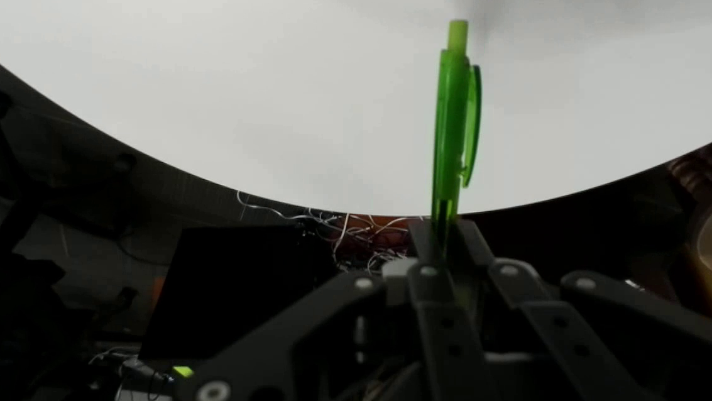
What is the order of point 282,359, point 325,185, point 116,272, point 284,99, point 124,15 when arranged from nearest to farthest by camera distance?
point 282,359, point 124,15, point 284,99, point 325,185, point 116,272

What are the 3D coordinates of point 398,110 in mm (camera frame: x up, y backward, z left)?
(64, -325, -30)

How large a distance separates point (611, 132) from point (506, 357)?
294mm

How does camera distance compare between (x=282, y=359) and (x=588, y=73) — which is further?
(x=588, y=73)

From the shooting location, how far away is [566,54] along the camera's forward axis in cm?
28.6

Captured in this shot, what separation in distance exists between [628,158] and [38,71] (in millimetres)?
426

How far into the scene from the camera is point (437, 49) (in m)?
0.287

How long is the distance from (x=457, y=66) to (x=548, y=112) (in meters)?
0.203

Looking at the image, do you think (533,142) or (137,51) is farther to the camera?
(533,142)

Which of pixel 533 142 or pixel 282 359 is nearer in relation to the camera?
pixel 282 359

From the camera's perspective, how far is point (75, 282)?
2142 mm

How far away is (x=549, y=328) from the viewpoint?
0.096 meters

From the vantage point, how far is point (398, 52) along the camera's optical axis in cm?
28.9

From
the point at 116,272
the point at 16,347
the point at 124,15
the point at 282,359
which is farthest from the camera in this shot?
the point at 116,272

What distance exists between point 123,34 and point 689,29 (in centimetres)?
33.8

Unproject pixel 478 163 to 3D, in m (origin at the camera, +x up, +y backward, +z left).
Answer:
(0.030, -0.364, -0.097)

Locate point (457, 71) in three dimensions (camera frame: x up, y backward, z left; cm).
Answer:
(4.1, -14.7, -3.3)

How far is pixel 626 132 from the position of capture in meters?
0.334

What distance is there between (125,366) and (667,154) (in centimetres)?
334.4

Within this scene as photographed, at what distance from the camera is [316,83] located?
1.014ft

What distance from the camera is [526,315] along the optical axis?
100 mm

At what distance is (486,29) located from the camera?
0.901ft

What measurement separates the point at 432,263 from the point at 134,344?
306.0 centimetres
